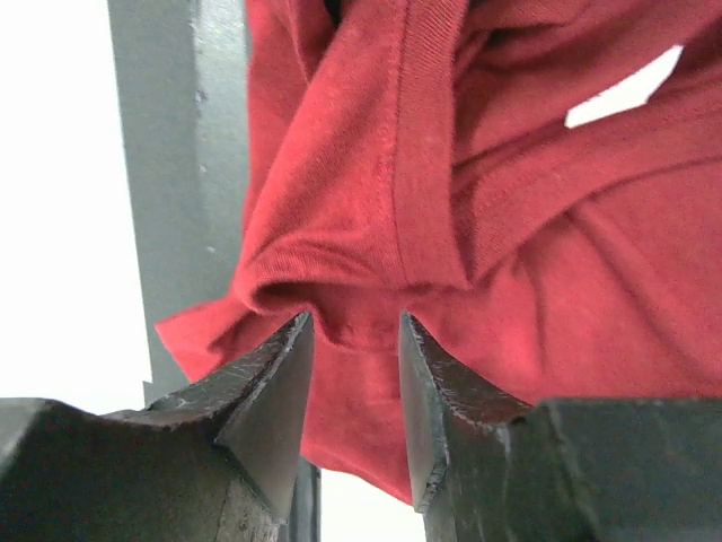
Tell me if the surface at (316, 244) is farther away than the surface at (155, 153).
nope
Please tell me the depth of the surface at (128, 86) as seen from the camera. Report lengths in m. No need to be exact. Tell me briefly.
The camera depth at the surface at (128, 86) is 0.24 meters.
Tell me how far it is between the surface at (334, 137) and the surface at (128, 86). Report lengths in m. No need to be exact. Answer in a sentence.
The estimated distance from the surface at (128, 86) to the surface at (334, 137) is 0.17 meters.
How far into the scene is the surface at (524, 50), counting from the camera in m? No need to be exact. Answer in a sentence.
The camera sees the surface at (524, 50) at a depth of 0.13 meters.
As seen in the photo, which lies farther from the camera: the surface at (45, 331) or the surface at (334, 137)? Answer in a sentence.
Comparing how far the surface at (45, 331) and the surface at (334, 137) are from the camera, the farther is the surface at (45, 331).
